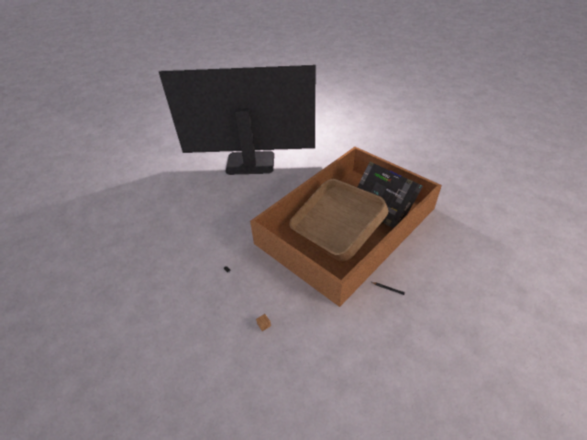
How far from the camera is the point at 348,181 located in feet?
5.22

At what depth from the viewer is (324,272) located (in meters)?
1.10

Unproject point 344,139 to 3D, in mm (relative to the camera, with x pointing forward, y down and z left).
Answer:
(1825, -398, -252)

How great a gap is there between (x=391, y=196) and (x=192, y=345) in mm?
834

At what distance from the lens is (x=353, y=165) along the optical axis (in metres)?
1.62

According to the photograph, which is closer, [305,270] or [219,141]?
[305,270]

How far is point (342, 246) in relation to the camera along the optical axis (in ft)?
4.06

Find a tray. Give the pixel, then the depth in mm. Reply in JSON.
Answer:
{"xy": [338, 218], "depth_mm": 1321}

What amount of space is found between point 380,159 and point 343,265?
0.50 m

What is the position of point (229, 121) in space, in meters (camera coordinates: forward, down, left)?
(1.557, -0.417, 0.269)

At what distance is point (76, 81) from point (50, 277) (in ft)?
5.65

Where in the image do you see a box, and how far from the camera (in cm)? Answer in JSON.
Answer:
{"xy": [391, 192], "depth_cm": 133.7}

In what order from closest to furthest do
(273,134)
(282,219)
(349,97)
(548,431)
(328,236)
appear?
(548,431) → (328,236) → (282,219) → (273,134) → (349,97)

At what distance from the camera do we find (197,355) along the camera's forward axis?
1.06 metres

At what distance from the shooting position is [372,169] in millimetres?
1380

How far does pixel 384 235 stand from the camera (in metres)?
1.36

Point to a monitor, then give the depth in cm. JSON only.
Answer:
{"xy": [243, 112], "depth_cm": 149.8}

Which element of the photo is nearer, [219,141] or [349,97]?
[219,141]

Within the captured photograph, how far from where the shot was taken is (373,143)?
1.79m

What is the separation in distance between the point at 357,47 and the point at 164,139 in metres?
1.62
